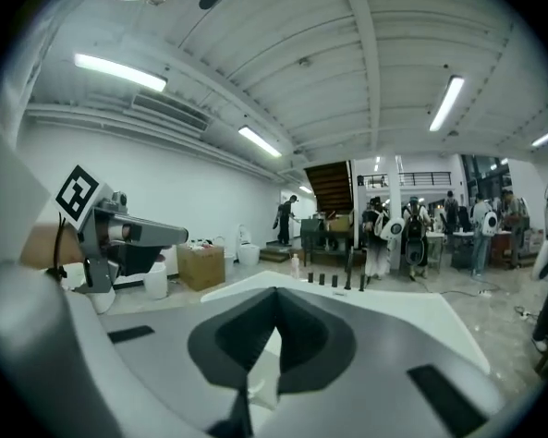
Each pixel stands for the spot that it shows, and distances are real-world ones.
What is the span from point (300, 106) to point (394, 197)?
2676mm

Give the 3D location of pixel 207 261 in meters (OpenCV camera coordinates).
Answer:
(-1.089, 0.700, 2.114)

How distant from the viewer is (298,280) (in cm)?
112.7

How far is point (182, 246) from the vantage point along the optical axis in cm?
220.8

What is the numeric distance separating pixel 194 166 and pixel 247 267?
2572 millimetres

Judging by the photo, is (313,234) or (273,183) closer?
(313,234)

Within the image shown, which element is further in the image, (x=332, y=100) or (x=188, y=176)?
(x=188, y=176)

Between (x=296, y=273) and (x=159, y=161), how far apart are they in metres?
2.951

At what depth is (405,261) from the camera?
2.370 meters

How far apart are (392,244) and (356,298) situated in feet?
7.969

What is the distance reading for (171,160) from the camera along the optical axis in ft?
7.450

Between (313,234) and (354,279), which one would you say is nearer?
(354,279)

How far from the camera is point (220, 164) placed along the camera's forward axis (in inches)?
126.42

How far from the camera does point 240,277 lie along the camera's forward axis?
2.605m

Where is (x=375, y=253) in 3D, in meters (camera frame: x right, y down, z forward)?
(1.819, 0.627, 2.114)

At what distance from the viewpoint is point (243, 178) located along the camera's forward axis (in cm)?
384.9

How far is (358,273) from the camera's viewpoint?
250.0 cm
